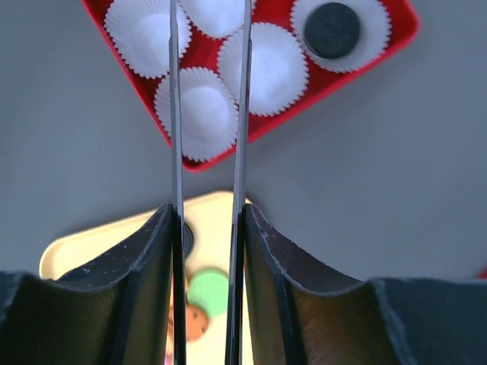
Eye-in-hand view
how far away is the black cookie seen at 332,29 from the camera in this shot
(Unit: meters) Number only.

0.27

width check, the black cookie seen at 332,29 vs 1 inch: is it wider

yes

